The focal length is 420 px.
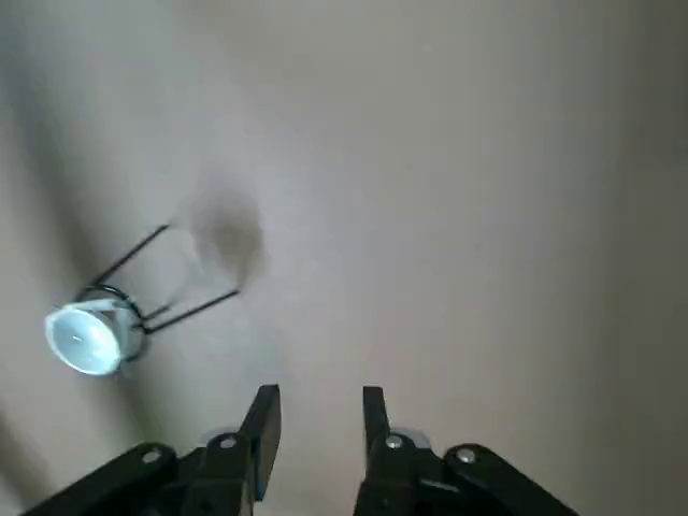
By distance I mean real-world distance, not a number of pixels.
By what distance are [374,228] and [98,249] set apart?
0.360 m

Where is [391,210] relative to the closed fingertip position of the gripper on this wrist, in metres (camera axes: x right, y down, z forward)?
(0.053, -0.102, 0.245)

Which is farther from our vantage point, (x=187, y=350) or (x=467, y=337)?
(x=187, y=350)

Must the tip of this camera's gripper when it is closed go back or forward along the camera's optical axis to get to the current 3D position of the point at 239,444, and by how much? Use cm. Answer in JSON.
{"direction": "back", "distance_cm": 4.9}

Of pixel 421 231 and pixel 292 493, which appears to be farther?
pixel 292 493

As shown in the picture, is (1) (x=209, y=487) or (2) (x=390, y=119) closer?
(1) (x=209, y=487)

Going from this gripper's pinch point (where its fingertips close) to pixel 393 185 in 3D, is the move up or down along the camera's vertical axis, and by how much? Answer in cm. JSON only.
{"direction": "up", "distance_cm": 12.5}

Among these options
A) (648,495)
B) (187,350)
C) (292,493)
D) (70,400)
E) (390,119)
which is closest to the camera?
(390,119)

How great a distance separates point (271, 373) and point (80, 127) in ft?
1.185

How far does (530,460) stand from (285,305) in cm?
32.1

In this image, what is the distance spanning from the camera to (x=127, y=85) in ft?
1.419

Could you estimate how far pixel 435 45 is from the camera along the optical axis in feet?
1.121

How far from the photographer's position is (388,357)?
459 millimetres

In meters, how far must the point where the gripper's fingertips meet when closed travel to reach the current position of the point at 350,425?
0.382

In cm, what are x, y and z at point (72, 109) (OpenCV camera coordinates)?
(-30.5, -16.9, 46.1)

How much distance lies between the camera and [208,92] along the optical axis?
0.411 meters

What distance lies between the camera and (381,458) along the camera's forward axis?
101 millimetres

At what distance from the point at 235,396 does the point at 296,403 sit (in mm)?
86

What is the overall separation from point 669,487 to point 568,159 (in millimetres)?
353

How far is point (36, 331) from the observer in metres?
0.615

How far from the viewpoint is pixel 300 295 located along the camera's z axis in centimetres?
46.3

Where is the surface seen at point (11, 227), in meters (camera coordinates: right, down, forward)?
(-0.448, -0.044, 0.553)

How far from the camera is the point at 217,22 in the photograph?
0.384 metres

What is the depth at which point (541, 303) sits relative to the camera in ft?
1.285

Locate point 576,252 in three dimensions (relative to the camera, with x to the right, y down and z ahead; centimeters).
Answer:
(20.5, -0.7, 36.7)

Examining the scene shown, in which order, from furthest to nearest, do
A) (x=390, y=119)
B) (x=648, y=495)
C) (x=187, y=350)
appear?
1. (x=187, y=350)
2. (x=648, y=495)
3. (x=390, y=119)

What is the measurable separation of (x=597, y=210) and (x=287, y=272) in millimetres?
302
